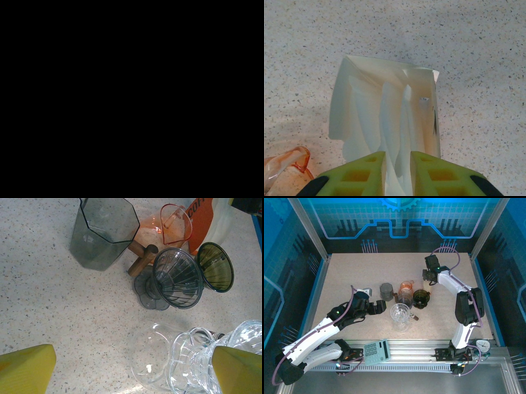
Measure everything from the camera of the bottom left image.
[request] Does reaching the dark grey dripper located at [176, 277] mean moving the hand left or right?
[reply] Right
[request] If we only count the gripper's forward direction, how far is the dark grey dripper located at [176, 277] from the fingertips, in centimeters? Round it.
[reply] About 23 centimeters
